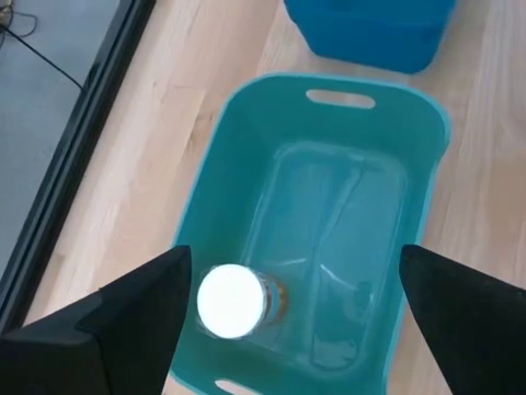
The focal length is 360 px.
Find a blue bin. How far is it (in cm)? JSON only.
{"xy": [380, 33], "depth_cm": 25.3}
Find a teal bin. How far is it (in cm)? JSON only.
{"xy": [308, 207], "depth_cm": 28.7}
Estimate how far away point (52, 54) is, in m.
1.84
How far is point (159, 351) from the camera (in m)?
0.08
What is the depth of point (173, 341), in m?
0.09
